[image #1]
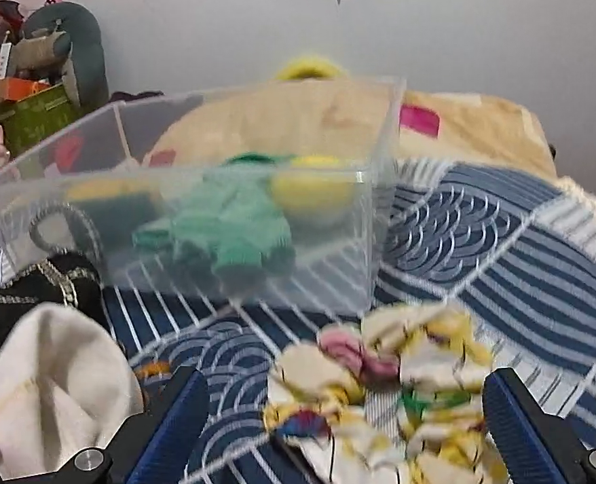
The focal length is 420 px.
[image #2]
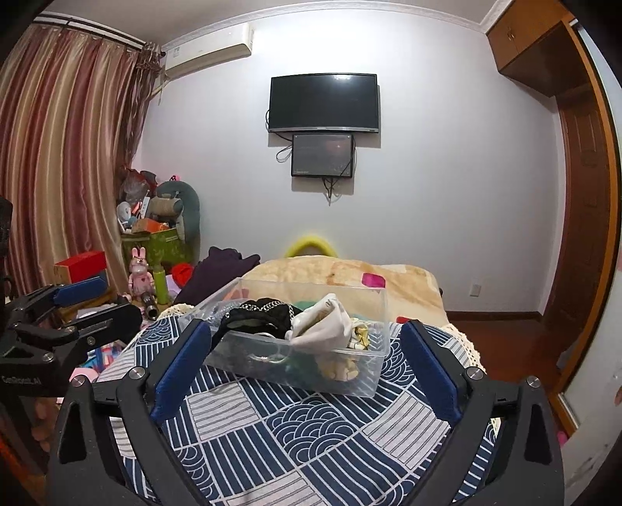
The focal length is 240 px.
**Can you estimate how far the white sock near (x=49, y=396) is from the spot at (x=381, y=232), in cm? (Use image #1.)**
16.2 cm.

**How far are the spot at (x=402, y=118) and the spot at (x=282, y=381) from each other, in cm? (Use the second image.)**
164.5 cm.

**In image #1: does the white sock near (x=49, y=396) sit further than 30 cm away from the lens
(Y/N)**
N.

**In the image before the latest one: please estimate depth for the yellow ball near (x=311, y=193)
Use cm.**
15.7 cm.

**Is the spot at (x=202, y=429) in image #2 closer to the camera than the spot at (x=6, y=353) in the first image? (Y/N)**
N.

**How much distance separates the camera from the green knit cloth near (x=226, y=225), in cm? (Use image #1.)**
17.8 cm.

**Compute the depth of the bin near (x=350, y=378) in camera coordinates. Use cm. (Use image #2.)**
23.2 cm.

